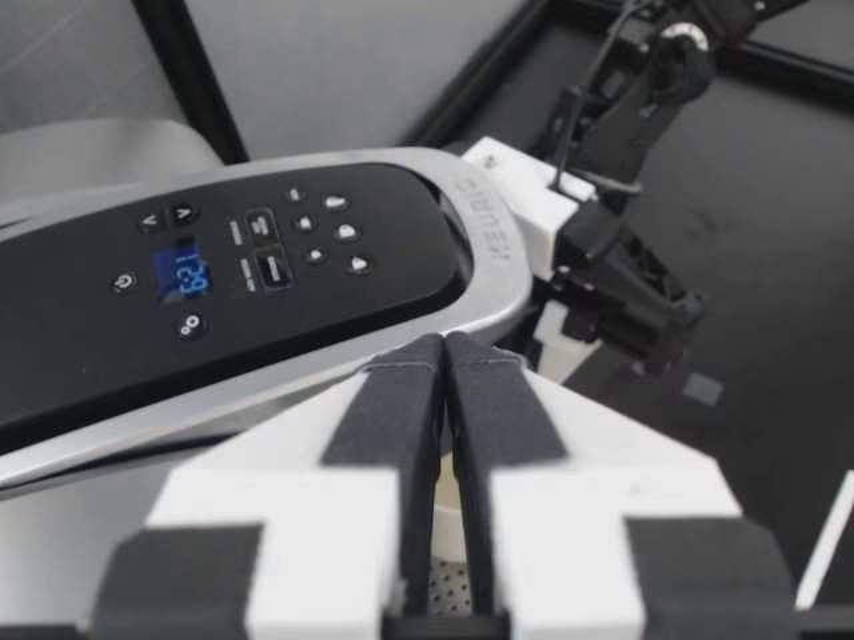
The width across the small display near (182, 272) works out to 0.7 in.
